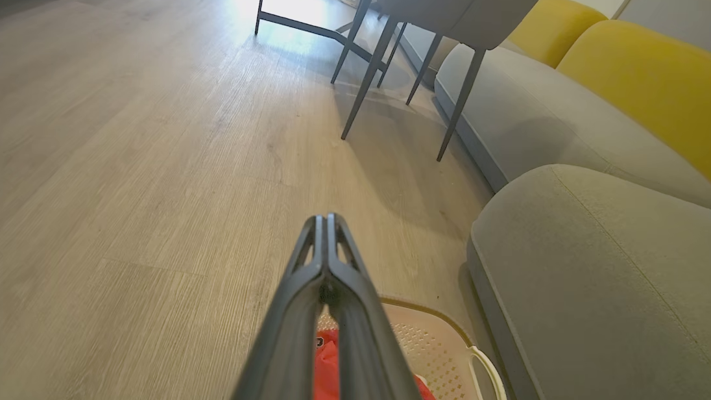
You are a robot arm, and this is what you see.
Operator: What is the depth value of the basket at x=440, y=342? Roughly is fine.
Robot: 52 cm
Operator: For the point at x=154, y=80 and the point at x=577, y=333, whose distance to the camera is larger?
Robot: The point at x=154, y=80
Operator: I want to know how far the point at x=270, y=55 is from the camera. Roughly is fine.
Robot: 146 cm
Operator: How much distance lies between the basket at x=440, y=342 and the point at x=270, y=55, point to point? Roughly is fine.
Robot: 142 cm
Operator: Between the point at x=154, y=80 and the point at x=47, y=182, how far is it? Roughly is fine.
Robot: 54 cm
